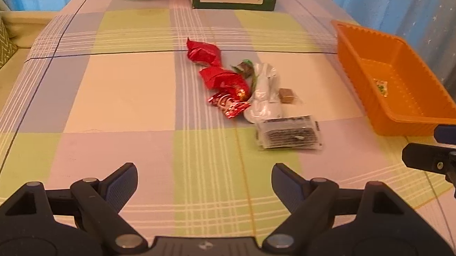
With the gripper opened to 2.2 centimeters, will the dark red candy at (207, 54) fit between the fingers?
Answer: No.
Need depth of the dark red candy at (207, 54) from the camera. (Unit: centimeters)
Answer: About 39.4 centimeters.
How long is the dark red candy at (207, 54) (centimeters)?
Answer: About 5.3 centimeters.
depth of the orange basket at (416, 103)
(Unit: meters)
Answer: About 0.389 meters.
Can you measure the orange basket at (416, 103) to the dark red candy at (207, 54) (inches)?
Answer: About 16.8 inches.
